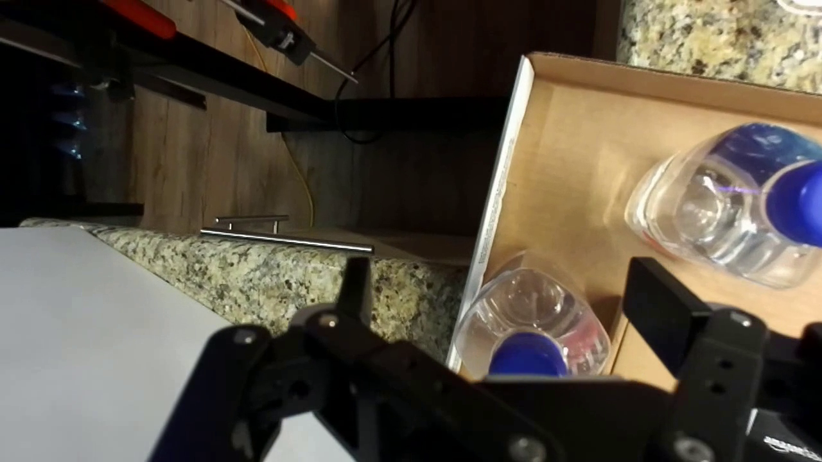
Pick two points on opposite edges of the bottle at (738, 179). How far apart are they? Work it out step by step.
Physical span ≈ 6.4 cm
Endpoints: (712, 265), (757, 123)
Span in pixels = sqrt((757 - 712)^2 + (265 - 123)^2) = 149 px
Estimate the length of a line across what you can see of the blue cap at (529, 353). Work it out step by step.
Physical span ≈ 2.7 cm
Endpoints: (493, 353), (563, 354)
Span in pixels = sqrt((563 - 493)^2 + (354 - 353)^2) = 70 px
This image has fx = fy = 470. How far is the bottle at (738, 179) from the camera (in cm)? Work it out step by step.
Distance = focal length * physical span / span in pixels = 470 * 6.4 / 149 = 20.2 cm
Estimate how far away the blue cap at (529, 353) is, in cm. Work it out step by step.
Distance = focal length * physical span / span in pixels = 470 * 2.7 / 70 = 18.1 cm
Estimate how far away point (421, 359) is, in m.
0.09
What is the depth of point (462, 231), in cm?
123.9
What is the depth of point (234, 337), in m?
0.10
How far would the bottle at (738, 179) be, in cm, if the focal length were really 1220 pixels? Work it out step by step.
Distance = focal length * physical span / span in pixels = 1220 * 6.4 / 149 = 52.4 cm
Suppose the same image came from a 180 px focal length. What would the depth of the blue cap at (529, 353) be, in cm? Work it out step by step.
Distance = focal length * physical span / span in pixels = 180 * 2.7 / 70 = 6.9 cm
